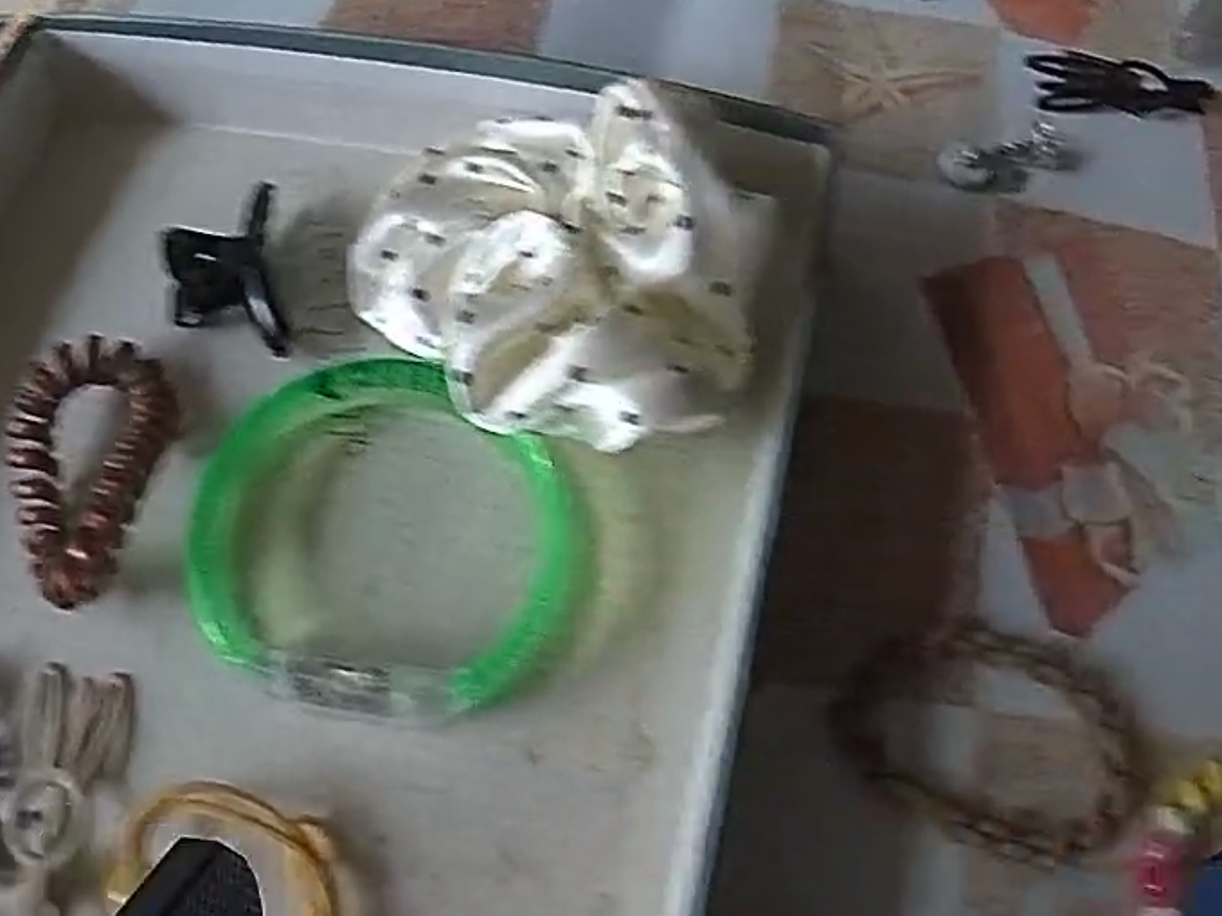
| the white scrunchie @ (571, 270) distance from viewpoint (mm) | 197 |
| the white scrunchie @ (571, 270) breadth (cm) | 6.3 |
